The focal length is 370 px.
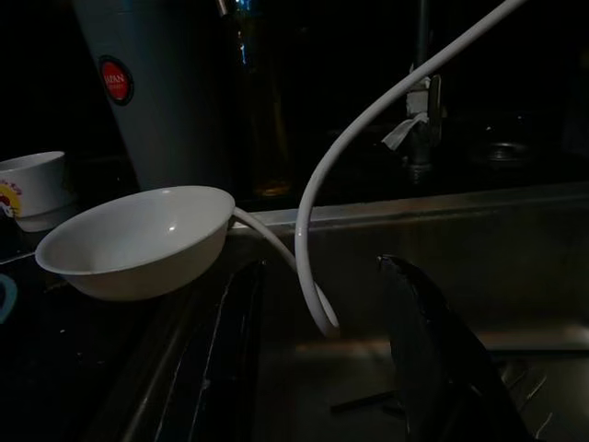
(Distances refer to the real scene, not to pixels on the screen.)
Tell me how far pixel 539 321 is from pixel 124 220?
514mm

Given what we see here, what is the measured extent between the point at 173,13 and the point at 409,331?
1.236 ft

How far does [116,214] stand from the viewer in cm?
36.3

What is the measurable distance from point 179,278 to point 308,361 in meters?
0.27

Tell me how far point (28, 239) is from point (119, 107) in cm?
19.6

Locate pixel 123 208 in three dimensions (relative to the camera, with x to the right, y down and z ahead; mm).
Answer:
(-168, -6, 368)

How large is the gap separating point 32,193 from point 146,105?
185mm

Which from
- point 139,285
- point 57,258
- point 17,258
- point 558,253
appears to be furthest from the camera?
point 558,253

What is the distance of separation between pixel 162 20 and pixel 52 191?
24.7cm

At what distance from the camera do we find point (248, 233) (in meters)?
0.45

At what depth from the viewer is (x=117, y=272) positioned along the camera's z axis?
0.802 ft

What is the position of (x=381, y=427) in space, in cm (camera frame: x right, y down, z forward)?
(9.9, 24.1, 41.6)

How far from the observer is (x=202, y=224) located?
34.8cm

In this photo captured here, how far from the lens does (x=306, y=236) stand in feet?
0.97

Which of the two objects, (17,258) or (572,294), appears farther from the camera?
(572,294)

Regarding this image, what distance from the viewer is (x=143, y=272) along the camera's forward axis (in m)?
0.25

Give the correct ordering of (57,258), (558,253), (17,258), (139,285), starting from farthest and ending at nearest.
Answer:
(558,253)
(17,258)
(57,258)
(139,285)

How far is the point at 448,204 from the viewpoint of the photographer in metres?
0.44

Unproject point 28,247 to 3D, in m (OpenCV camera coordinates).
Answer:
(-0.299, 0.037, 0.416)

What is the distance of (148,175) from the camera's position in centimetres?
43.0

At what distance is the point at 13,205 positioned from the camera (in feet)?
1.43

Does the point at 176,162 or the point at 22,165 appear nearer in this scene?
the point at 176,162
